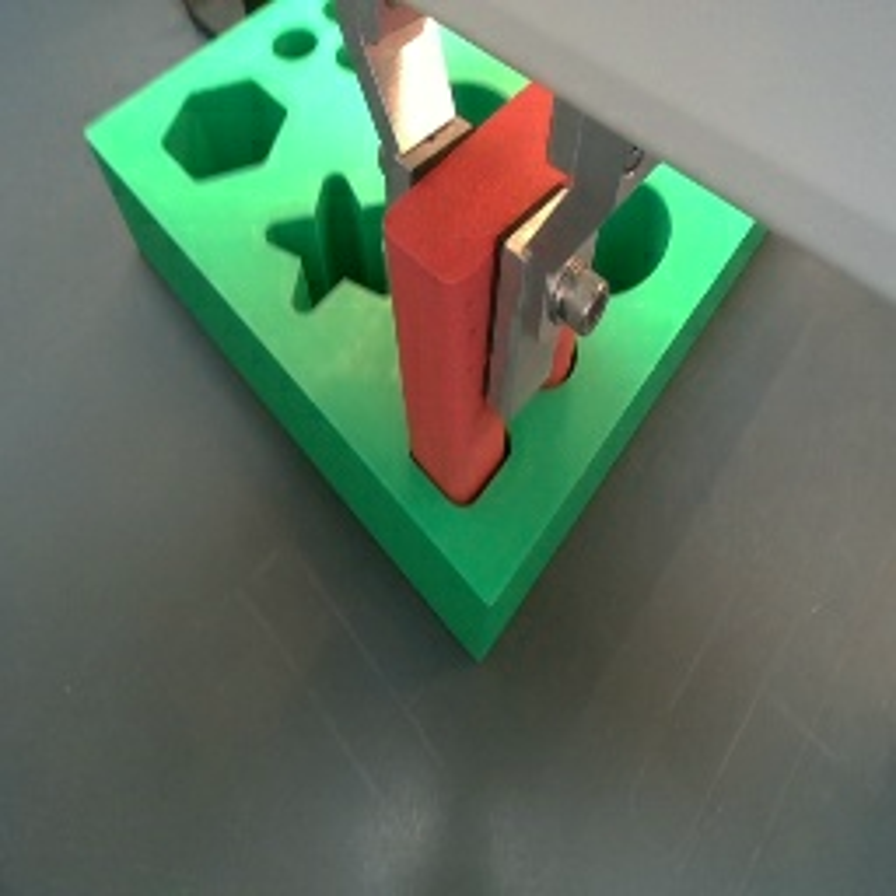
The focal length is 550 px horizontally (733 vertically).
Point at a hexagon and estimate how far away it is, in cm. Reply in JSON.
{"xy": [232, 127], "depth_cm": 25.9}
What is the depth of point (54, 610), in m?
0.203
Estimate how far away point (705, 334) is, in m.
0.254
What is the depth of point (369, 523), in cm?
20.8
